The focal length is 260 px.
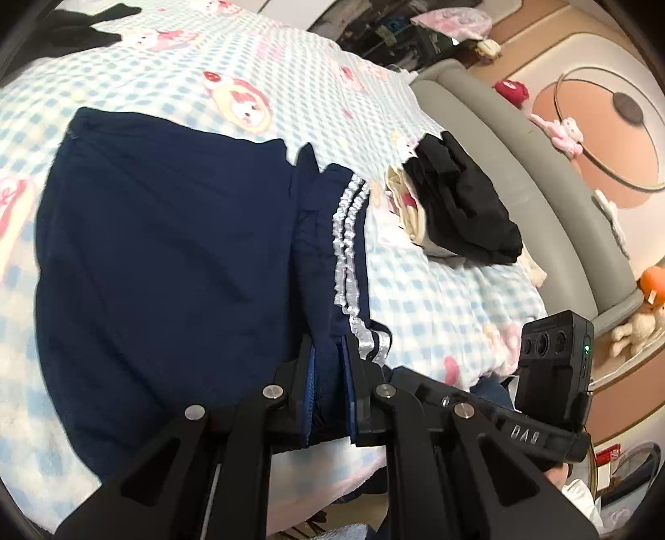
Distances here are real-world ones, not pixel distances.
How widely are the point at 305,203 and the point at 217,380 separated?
16.8 centimetres

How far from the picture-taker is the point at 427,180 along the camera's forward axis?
0.39 m

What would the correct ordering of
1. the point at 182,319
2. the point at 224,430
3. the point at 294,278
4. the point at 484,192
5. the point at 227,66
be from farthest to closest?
the point at 484,192 > the point at 227,66 > the point at 294,278 > the point at 182,319 > the point at 224,430

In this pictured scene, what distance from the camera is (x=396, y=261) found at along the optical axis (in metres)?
0.32

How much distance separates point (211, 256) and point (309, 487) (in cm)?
16.3

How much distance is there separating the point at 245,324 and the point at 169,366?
2.07 inches

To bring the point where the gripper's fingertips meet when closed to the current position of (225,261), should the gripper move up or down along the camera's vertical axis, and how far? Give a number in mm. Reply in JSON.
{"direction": "up", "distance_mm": 44}

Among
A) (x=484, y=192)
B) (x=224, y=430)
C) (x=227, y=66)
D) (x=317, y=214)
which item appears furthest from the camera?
(x=484, y=192)

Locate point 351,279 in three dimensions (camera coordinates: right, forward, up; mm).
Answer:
(20, 202, -3)

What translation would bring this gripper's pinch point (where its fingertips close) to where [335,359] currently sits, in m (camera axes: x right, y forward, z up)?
(0.006, 0.012, -0.013)

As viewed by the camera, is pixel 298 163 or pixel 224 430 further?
pixel 298 163

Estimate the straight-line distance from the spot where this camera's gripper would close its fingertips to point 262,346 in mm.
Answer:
42

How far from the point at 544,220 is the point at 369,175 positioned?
27.71 inches

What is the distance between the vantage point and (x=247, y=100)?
27.3 cm

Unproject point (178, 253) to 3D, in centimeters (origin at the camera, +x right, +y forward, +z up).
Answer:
(-8.7, 13.4, 1.4)

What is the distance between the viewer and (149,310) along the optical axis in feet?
0.36

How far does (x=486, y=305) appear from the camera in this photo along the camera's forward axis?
0.40 metres

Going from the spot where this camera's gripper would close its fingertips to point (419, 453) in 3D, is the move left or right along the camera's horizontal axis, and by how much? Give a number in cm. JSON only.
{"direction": "right", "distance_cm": 2.4}

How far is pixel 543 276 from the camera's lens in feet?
1.79

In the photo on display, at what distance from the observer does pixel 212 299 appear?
0.14m

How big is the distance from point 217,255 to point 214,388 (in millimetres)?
81

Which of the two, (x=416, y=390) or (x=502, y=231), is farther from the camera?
(x=502, y=231)

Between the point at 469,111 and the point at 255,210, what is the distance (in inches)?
48.55

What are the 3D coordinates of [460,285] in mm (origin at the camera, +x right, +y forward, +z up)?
(217, 375, -15)

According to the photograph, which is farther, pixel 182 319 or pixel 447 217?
pixel 447 217

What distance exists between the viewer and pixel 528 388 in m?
0.15

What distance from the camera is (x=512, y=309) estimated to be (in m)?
0.38
